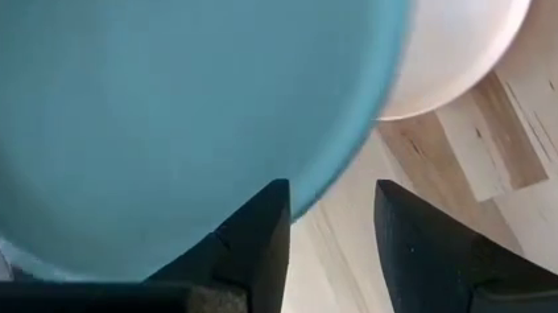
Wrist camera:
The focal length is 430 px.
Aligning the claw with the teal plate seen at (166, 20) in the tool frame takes 0.06 meters to the left and 0.04 meters up.
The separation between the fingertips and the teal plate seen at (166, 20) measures 0.10 meters.
